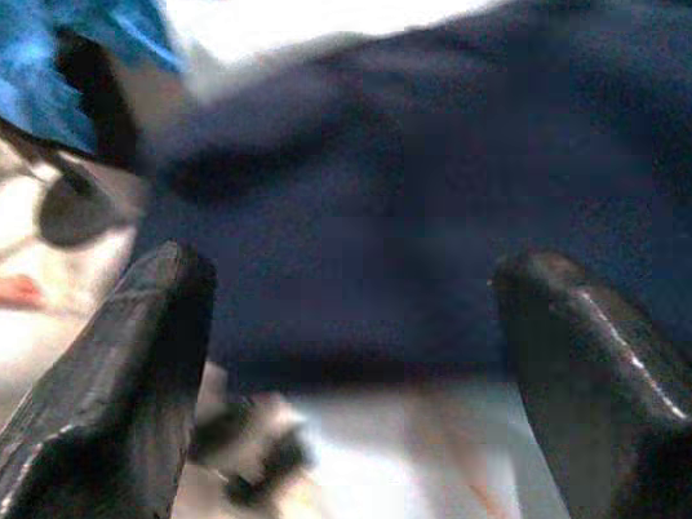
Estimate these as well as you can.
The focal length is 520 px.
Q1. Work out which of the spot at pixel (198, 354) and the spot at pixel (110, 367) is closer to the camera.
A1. the spot at pixel (110, 367)

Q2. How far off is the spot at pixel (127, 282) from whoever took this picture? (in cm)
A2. 7.6 cm

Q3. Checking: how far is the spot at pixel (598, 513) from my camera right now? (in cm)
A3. 7.2 cm

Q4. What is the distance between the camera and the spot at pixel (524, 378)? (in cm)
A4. 9.1 cm

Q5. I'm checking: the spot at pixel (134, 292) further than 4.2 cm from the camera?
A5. yes

